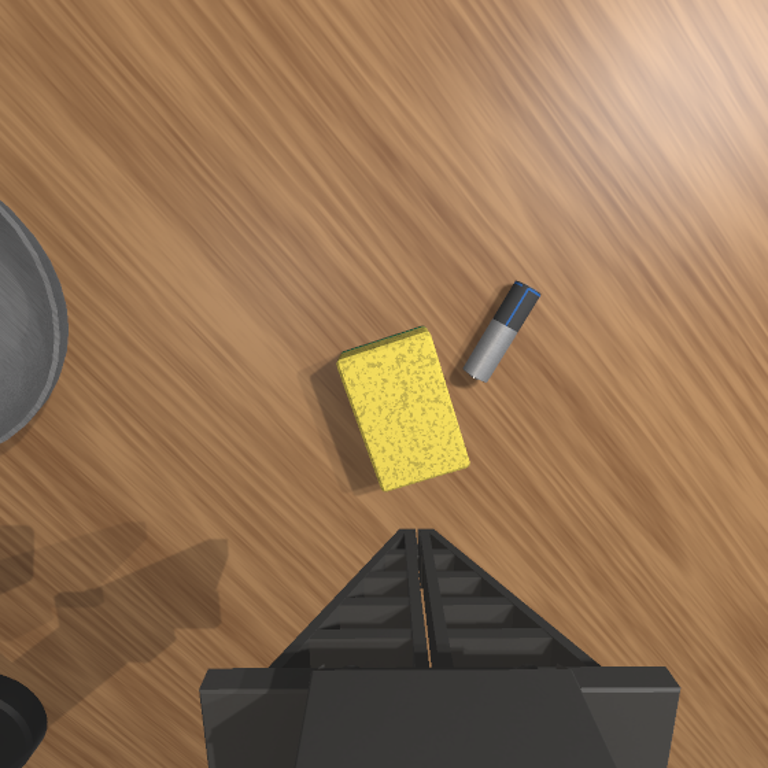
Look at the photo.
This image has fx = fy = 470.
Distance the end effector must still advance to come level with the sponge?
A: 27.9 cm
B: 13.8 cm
B: 13.8 cm
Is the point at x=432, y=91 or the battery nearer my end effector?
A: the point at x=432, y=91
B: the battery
B: the battery
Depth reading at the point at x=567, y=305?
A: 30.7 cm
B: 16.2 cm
A: 30.7 cm
